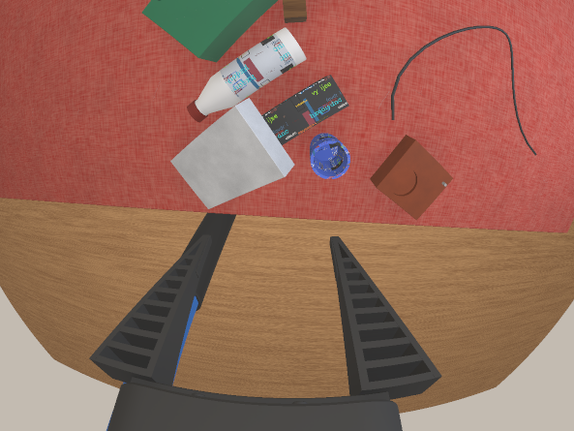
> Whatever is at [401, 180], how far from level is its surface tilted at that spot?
~0°
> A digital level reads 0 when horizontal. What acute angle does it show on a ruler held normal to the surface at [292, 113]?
~90°
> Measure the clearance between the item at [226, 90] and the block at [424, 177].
~18.1 centimetres
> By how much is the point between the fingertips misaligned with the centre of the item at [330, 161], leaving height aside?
~5.9 centimetres
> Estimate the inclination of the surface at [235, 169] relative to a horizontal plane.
~27°
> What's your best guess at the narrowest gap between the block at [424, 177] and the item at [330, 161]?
~6.3 centimetres
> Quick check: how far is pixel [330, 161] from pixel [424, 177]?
~14.3 centimetres
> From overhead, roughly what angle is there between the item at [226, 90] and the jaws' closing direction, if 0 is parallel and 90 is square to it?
~33°
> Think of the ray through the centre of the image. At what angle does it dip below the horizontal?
~62°
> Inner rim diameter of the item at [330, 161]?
~4.2 centimetres
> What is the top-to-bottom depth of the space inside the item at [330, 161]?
~6.2 centimetres
